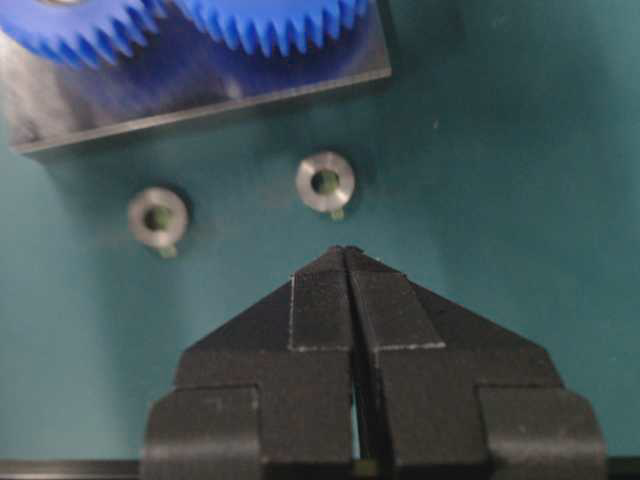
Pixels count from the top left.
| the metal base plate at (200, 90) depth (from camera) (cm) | 25.2 |
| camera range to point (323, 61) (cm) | 25.3 |
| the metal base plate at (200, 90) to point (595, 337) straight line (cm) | 18.9 |
